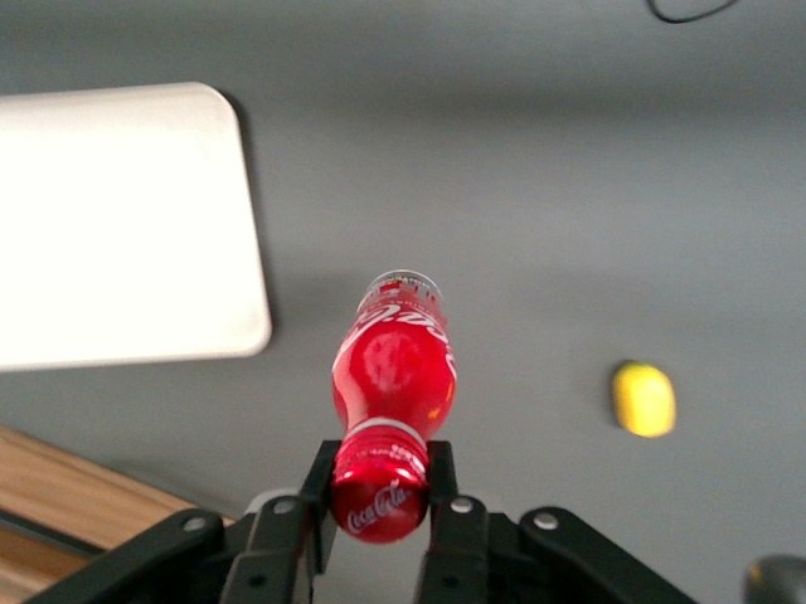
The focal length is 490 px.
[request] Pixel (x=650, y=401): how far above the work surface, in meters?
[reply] Approximately 0.041 metres.
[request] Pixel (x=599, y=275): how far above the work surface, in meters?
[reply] Approximately 0.000 metres.
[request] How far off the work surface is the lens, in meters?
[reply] Approximately 0.484 metres.
